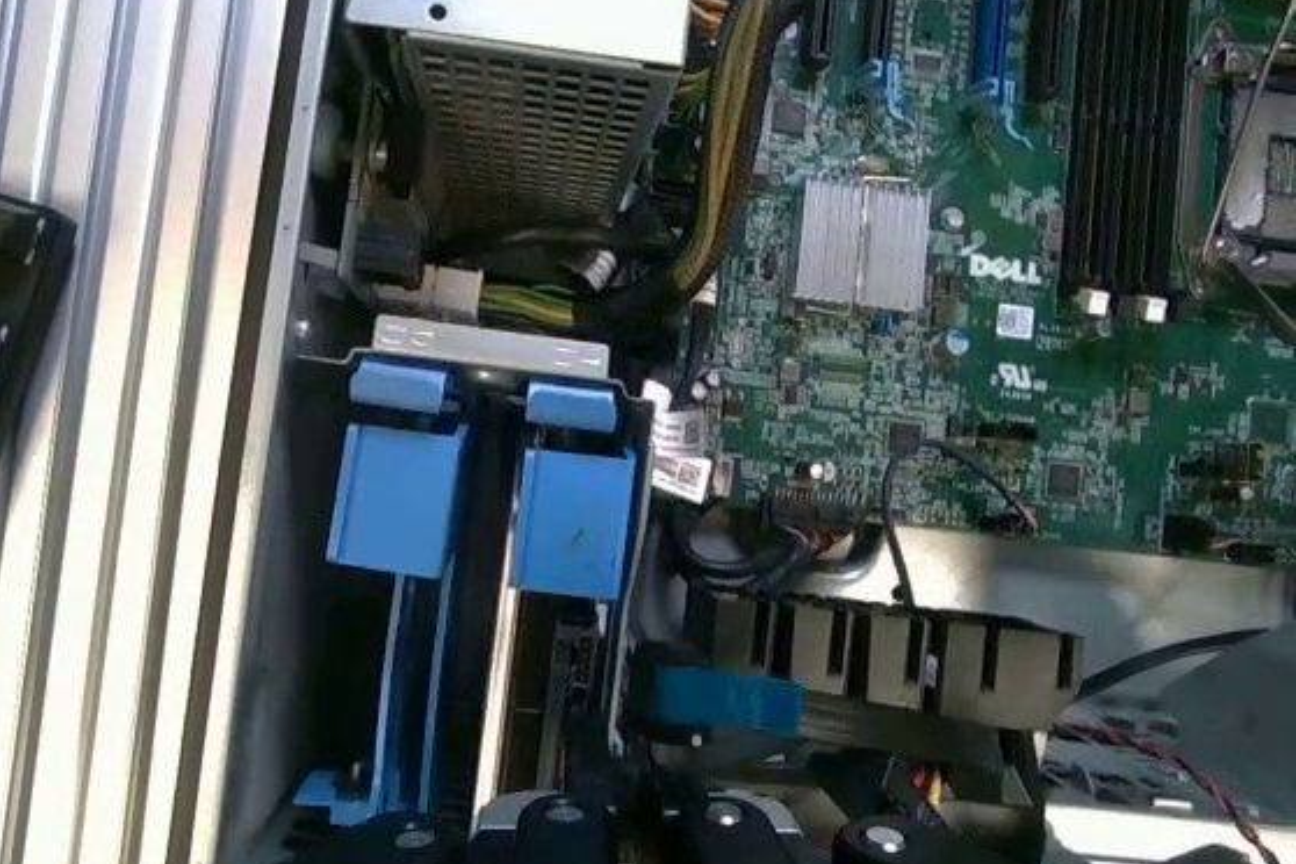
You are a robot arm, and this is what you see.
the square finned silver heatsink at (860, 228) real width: 1.8 inches.
